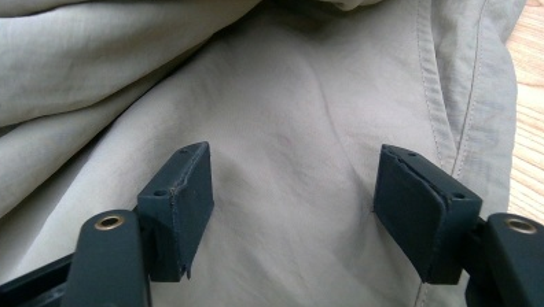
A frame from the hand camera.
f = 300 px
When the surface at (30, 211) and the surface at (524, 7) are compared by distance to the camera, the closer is the surface at (30, 211).
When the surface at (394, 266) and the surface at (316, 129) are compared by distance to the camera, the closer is the surface at (394, 266).
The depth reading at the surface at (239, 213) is eleven centimetres.
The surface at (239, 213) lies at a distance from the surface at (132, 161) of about five centimetres.
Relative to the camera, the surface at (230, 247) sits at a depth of ten centimetres.
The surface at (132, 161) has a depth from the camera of eleven centimetres.
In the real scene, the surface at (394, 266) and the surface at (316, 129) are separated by six centimetres, point to point.
